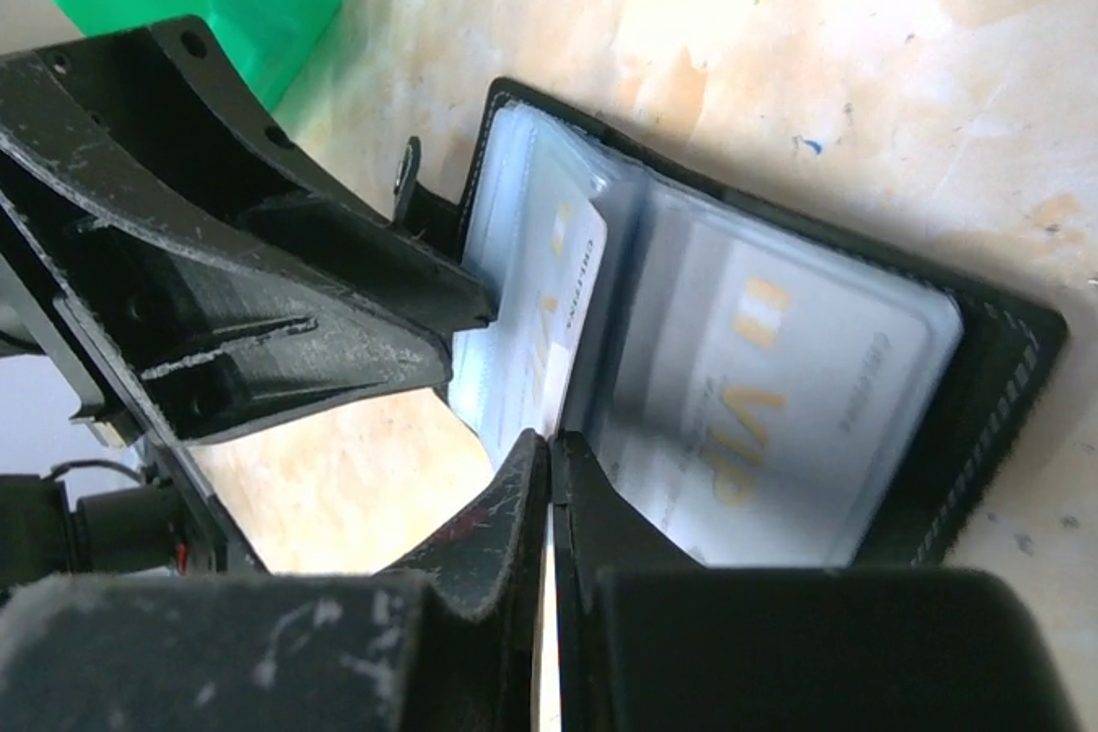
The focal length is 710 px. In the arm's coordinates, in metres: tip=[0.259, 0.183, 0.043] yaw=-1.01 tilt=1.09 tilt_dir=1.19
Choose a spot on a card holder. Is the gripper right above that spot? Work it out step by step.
Card holder: pixel (1007, 332)
Spot straight below the gripper: (637, 428)
Offset right in the image ≈ 0.077 m
Offset up in the image ≈ 0.026 m
Image right, in the arm's axes = (cos(yaw), sin(yaw)) = (cos(-1.01), sin(-1.01)) = (0.532, -0.847)
Image up, in the arm's axes = (-sin(yaw), cos(yaw)) = (0.847, 0.532)
Move = offset right × image right + offset up × image up = 0.077 × (0.532, -0.847) + 0.026 × (0.847, 0.532) = (0.063, -0.051) m
Goal = tip + move = (0.259, 0.183) + (0.063, -0.051) = (0.322, 0.132) m
Length of the move = √(0.063² + (-0.051)²) = 0.081 m
Lined up (within 0.02 m)? 0.081 ≥ 0.02, so no
